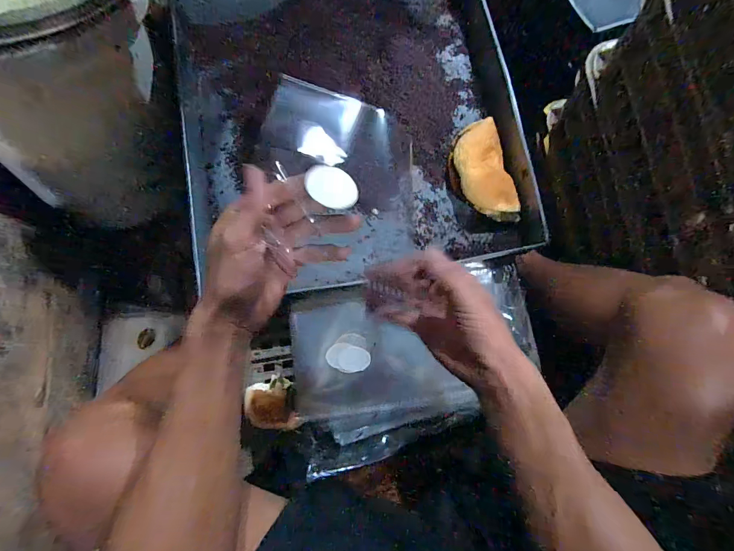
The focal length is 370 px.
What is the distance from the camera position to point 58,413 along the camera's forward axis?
0.542 meters

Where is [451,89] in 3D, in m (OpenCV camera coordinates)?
(0.132, -0.289, 0.568)

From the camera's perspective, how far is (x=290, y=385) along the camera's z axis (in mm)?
476

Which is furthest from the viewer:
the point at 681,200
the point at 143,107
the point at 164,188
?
the point at 164,188

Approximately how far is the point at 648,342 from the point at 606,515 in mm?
179

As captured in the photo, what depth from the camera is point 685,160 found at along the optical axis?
407mm

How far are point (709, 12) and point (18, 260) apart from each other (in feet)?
2.826

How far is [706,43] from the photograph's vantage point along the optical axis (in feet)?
1.221

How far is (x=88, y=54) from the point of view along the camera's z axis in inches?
18.08

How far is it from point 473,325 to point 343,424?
0.812 ft

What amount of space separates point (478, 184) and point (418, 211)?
91mm

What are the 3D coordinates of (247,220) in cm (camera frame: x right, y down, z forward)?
(-8.6, -3.9, 26.3)

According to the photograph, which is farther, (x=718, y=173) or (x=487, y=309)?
(x=718, y=173)

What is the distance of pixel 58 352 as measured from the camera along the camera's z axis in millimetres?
549

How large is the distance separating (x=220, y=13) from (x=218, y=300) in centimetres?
48.3

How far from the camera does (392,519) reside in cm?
38.5

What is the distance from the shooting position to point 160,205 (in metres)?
0.609

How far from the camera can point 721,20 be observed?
35.4 cm

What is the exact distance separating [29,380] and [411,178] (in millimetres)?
612

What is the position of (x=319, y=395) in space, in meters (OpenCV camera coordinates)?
(-0.062, 0.155, 0.470)

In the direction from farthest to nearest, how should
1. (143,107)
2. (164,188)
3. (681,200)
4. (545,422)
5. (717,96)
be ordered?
1. (164,188)
2. (143,107)
3. (681,200)
4. (717,96)
5. (545,422)

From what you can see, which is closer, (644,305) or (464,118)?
(644,305)
